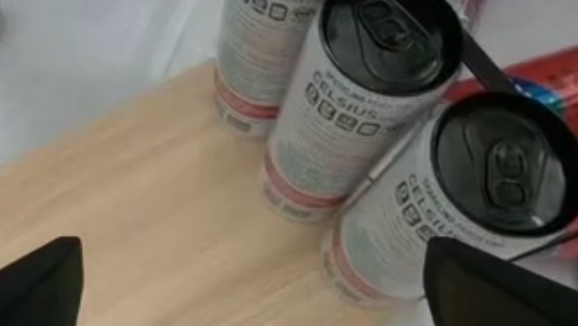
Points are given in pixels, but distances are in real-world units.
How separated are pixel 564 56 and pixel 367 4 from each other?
247 mm

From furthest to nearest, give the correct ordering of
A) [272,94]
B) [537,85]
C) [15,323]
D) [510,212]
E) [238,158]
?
1. [537,85]
2. [238,158]
3. [272,94]
4. [510,212]
5. [15,323]

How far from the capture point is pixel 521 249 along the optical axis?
0.206 metres

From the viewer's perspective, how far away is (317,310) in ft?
1.053

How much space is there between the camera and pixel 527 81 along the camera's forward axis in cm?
40.2

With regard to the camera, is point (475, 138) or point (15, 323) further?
point (475, 138)

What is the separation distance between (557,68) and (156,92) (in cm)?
26.3

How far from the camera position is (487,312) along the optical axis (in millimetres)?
92

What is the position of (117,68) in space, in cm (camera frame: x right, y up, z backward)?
(-12.6, 6.9, -41.0)

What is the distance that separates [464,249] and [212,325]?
22.6 centimetres

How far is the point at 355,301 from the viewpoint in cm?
32.0

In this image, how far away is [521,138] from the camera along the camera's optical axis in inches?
8.43

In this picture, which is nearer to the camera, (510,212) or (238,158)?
(510,212)

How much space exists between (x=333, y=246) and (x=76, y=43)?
24.5cm

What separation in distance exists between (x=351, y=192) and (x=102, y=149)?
146 mm

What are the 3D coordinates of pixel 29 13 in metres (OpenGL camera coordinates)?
(-0.197, 0.114, -0.413)

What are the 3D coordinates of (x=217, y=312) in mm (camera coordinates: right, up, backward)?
(-39, -80, -310)

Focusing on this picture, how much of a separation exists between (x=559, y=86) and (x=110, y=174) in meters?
0.291

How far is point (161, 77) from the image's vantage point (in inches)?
16.28

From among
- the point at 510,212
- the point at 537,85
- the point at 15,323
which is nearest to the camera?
the point at 15,323

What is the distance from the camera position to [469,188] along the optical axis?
204mm

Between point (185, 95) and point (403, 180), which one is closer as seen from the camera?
point (403, 180)

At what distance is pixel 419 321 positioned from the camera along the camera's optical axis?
385mm
